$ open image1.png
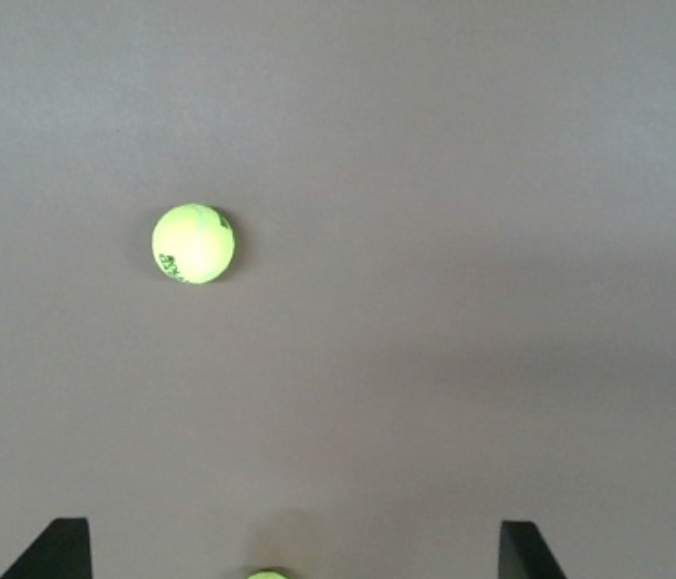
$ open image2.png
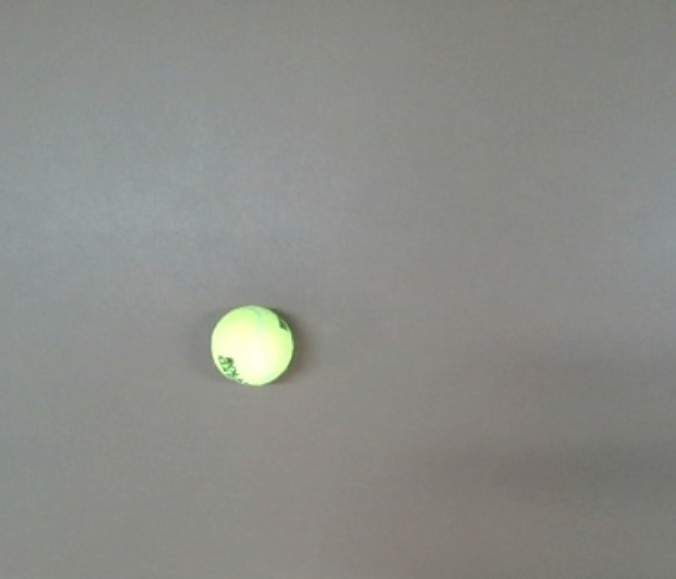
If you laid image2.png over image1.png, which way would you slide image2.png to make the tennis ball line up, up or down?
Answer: Up.
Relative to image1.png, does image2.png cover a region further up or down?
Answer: Up.
